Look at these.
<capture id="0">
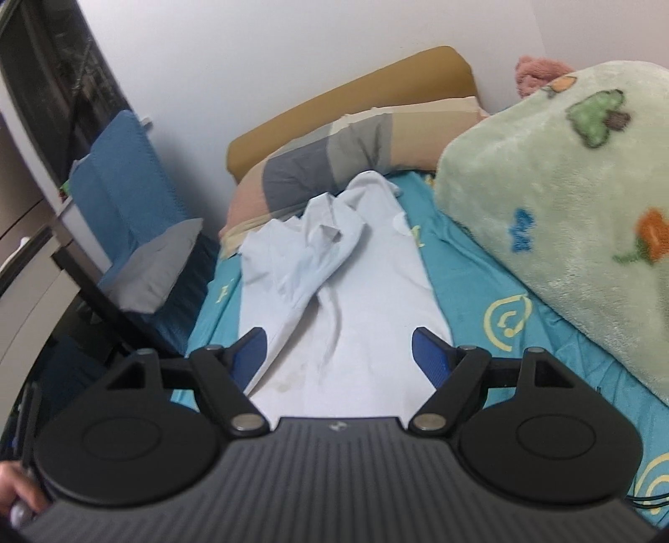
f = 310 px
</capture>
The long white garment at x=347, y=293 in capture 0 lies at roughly 0.408 meters from the camera.
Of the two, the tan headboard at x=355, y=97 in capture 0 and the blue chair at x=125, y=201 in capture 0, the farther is the blue chair.
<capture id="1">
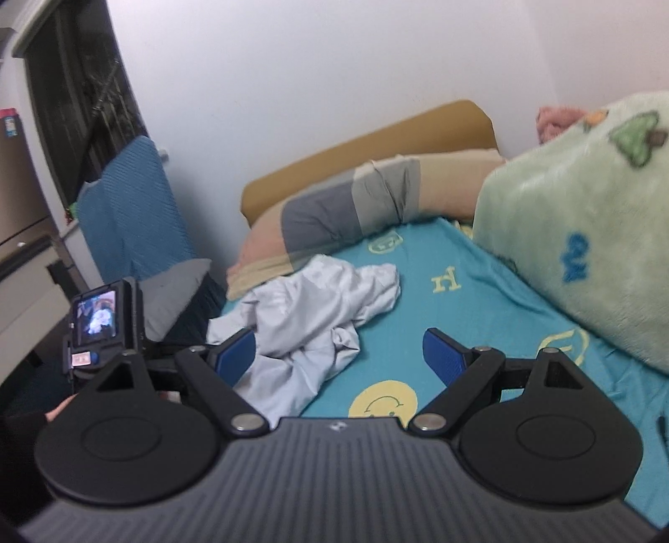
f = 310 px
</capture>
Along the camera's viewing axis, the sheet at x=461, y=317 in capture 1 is 0.339 meters out.
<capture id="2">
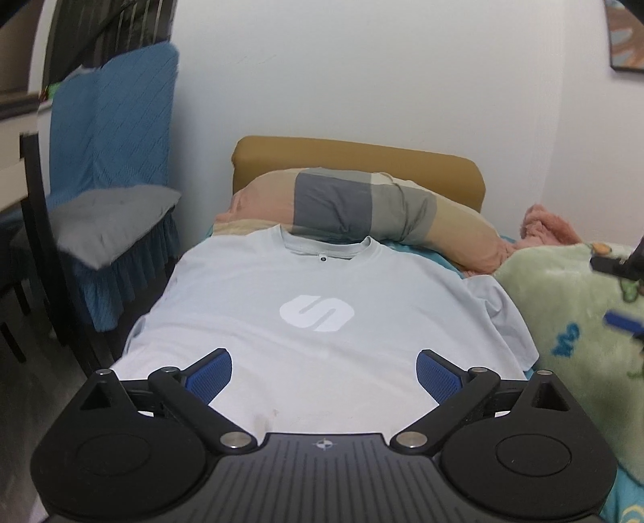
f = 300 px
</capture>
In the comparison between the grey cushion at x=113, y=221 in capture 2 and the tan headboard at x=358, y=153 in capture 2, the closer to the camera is the grey cushion.
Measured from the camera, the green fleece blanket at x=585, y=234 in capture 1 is 0.229 meters away.
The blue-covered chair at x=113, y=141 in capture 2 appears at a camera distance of 0.712 meters.
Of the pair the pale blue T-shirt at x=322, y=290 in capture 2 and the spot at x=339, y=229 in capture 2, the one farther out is the spot at x=339, y=229 in capture 2.
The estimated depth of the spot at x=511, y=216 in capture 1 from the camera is 0.314 meters.
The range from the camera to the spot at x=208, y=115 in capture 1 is 0.962 meters.
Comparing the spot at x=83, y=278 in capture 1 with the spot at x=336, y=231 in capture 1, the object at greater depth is the spot at x=83, y=278 in capture 1.
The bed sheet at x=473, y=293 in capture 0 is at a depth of 0.339 meters.
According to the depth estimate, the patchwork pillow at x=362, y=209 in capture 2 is 0.594 meters from the camera.
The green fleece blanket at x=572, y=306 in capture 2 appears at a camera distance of 0.307 meters.
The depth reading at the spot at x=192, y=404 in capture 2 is 0.073 meters.
